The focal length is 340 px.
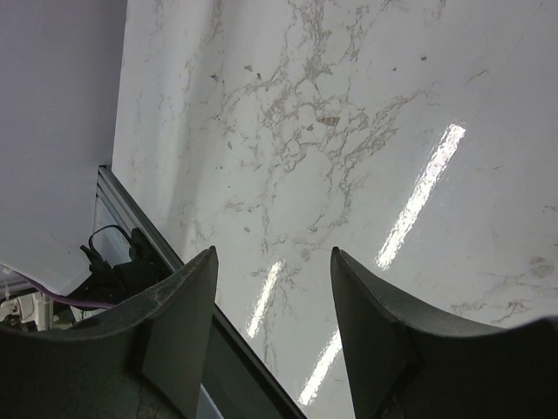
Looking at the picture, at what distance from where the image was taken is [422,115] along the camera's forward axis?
251 mm

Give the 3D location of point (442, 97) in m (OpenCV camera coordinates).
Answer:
(0.117, -0.080, 0.239)

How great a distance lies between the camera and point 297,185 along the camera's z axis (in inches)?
13.63

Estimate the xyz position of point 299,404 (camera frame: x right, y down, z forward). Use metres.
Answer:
(0.025, 0.221, 0.385)

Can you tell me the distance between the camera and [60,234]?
2.574 feet

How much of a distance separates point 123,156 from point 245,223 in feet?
1.22

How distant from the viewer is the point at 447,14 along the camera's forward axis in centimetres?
23.0

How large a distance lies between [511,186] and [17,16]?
0.70 m

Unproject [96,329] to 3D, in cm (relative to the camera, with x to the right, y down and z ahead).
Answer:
(-3.6, 2.4, 6.8)

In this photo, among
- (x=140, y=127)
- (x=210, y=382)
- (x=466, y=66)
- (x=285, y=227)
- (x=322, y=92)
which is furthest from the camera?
(x=140, y=127)

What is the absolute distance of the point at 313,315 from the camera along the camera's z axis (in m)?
0.35

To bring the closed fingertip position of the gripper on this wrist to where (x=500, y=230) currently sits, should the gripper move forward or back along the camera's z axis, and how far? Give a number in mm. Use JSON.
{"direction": "forward", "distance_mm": 75}

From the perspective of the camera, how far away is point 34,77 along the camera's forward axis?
0.59m

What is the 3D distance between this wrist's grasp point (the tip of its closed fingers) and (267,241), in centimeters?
24.2

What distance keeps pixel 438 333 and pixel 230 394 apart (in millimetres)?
490

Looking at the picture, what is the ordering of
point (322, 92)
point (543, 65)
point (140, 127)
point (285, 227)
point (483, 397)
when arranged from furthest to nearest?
point (140, 127) > point (285, 227) > point (322, 92) > point (543, 65) > point (483, 397)

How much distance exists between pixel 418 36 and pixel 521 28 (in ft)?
0.21

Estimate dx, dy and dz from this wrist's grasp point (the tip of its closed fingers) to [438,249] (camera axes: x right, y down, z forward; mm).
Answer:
(123, 8, 106)

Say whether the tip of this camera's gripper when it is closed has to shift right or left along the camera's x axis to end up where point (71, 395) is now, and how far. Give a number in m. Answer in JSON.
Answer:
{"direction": "left", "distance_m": 0.029}

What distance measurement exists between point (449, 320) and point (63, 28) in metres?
0.72

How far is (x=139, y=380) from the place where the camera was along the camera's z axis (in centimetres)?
6.7

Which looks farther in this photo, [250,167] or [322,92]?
[250,167]

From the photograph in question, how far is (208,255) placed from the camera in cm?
13.7

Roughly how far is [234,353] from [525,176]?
1.299 ft

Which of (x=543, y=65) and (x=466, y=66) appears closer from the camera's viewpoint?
(x=543, y=65)

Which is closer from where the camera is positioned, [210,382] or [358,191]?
[358,191]

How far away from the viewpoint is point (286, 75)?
0.34 m
